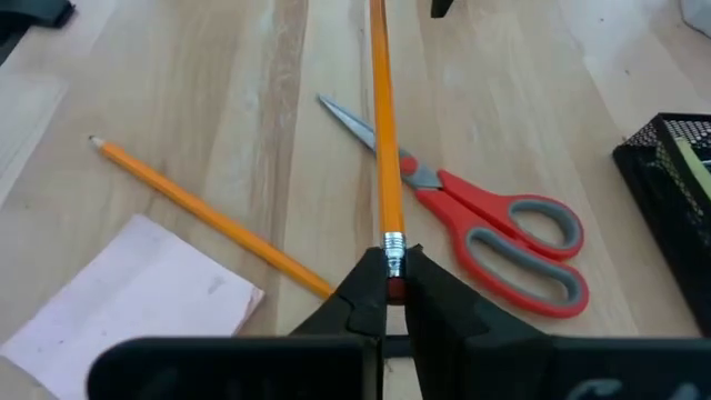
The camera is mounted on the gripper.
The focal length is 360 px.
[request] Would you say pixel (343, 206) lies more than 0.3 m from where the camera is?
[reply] No.
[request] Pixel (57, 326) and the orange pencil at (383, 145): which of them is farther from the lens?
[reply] Pixel (57, 326) is more distant.
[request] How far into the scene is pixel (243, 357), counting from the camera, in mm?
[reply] Depth: 35 mm.
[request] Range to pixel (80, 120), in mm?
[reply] 210 mm or so.
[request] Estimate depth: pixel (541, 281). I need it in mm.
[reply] Somewhere near 192 mm.
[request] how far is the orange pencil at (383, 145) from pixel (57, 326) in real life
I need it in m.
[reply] Roughly 0.158 m in a straight line.
